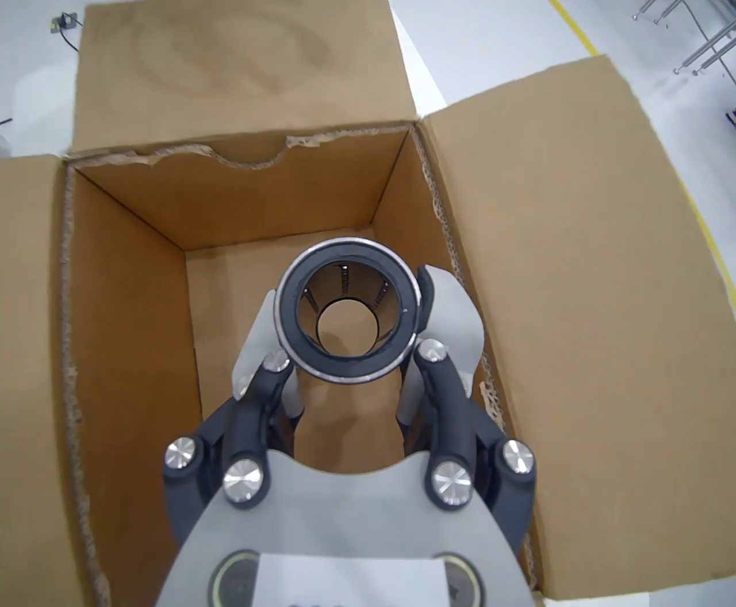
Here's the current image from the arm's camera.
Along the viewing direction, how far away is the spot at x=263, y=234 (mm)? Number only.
302

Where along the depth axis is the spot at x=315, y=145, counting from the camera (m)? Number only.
0.184

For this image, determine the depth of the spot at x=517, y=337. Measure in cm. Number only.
14.8

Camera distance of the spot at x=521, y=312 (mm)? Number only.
149

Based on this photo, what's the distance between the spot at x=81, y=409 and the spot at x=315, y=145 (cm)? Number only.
20.8

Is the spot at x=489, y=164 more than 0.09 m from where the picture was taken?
Yep

